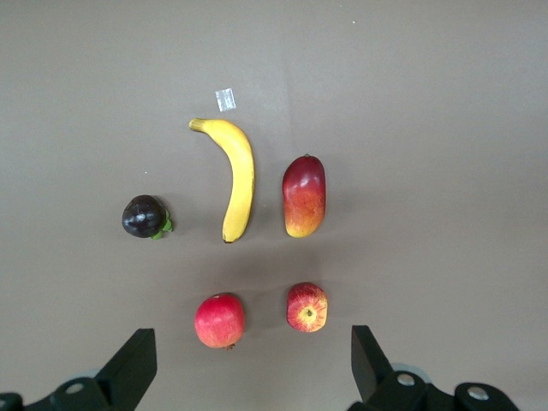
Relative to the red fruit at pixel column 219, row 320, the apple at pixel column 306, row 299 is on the right in the image.
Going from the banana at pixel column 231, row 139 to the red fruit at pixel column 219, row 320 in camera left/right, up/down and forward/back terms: 2.0 centimetres left, 26.2 centimetres down and 1.9 centimetres forward.
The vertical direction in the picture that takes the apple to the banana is up.
